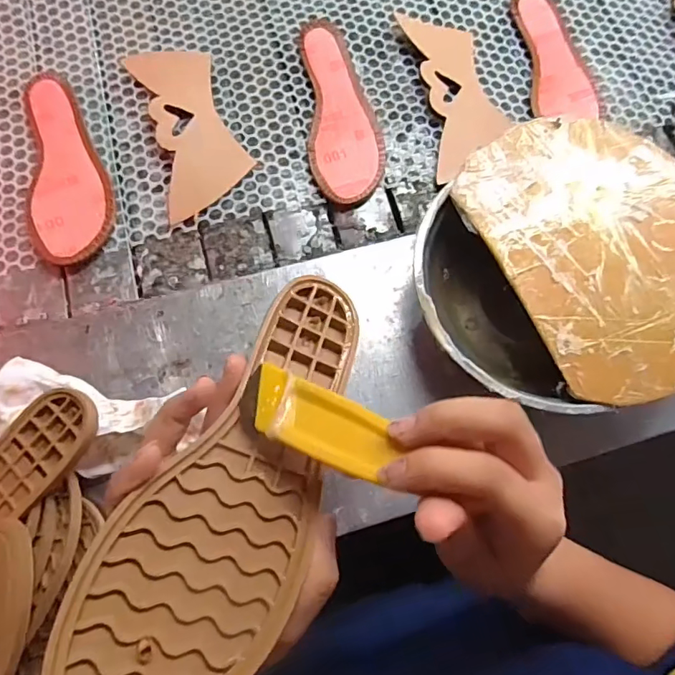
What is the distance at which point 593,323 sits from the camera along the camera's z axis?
0.37 meters

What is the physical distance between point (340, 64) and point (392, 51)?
7.1cm

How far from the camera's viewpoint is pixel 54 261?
458 millimetres

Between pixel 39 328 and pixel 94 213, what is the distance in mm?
123

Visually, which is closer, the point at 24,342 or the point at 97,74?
the point at 24,342

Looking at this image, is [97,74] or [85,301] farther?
[97,74]

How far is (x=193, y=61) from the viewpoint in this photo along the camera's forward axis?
532 mm

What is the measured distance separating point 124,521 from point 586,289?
346 millimetres

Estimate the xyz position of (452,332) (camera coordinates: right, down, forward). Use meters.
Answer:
(0.101, -0.004, 0.429)

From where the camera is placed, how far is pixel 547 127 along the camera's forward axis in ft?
1.35

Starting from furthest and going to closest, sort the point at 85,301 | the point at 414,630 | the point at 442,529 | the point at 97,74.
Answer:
the point at 97,74 → the point at 85,301 → the point at 414,630 → the point at 442,529

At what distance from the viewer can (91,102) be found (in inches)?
20.58

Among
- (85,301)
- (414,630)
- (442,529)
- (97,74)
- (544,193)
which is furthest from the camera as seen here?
(97,74)

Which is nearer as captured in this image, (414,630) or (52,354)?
(414,630)

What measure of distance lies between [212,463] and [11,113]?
493mm

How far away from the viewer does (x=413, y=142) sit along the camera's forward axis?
1.704 feet

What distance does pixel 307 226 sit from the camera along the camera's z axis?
1.623 feet

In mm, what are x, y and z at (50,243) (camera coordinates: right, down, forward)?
(-269, -88, 464)

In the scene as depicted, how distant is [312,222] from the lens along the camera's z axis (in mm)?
496

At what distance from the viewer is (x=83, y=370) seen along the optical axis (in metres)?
0.42

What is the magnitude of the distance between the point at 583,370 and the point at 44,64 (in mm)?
619

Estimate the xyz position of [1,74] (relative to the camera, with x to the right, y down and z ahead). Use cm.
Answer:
(-35.9, -28.2, 52.5)

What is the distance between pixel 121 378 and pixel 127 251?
0.13 m
